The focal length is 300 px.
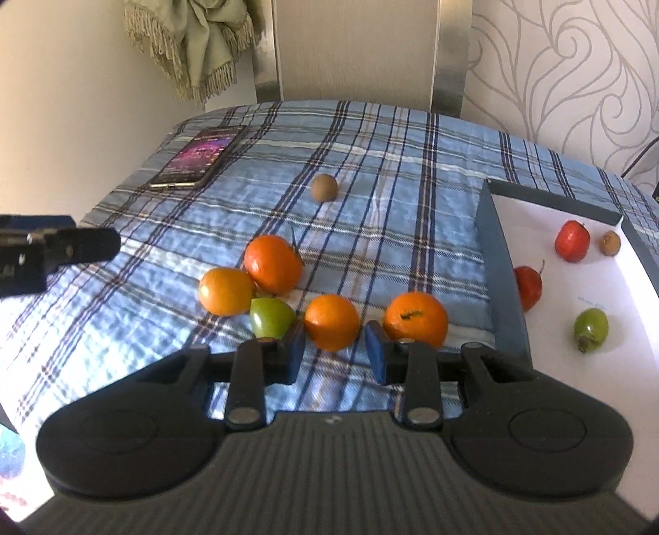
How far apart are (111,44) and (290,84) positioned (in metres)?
0.35

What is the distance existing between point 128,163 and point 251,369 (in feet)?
1.86

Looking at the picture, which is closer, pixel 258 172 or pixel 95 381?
pixel 95 381

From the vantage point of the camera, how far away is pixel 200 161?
332mm

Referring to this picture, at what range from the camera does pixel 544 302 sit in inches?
7.16

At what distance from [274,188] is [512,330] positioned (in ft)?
0.79

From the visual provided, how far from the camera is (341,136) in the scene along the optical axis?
37.0cm

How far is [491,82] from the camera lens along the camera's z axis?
1.412 ft

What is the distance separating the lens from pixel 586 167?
1.099 feet

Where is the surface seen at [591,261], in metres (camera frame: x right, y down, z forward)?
(0.238, 0.008, 0.209)

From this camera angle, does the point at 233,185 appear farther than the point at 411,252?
Yes

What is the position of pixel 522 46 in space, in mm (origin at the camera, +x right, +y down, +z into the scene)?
(323, -355, 359)

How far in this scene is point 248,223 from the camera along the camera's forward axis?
0.836 ft

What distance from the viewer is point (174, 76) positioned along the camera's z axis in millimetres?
431

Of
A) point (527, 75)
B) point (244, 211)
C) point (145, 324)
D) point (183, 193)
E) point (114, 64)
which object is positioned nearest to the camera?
point (145, 324)

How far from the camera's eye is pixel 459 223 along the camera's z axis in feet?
0.82

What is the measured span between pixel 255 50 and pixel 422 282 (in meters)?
0.52
